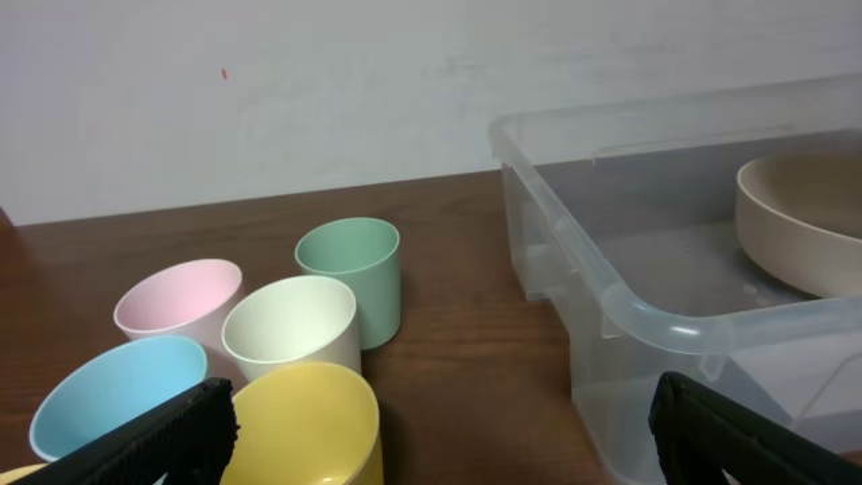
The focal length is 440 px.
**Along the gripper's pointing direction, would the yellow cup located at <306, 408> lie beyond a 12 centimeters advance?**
No.

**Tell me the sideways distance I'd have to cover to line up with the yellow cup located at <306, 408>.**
Left 6.6 centimeters.

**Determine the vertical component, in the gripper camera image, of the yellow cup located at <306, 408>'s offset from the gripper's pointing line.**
Down 10.5 centimeters.

